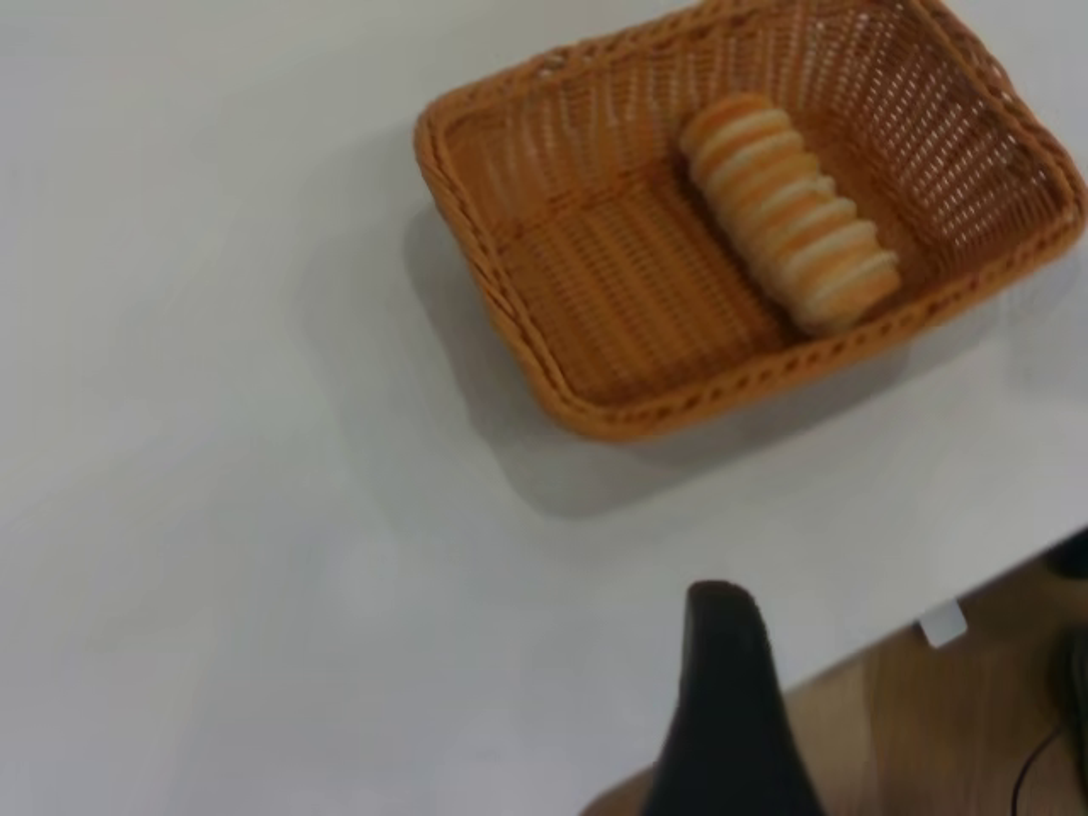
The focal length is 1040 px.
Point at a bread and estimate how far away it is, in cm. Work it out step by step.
Location: (789, 233)
Edges: (734, 250), (828, 177)
Apparent size = √((828 − 734)² + (250 − 177)²) = 119 px
Physical size ≈ 5.8 cm
Distance = focal length × physical size ÷ apparent size = 1040 × 5.8 ÷ 119 = 50.7 cm
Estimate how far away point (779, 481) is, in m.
0.522
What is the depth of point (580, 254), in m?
0.552
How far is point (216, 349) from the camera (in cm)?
52.0
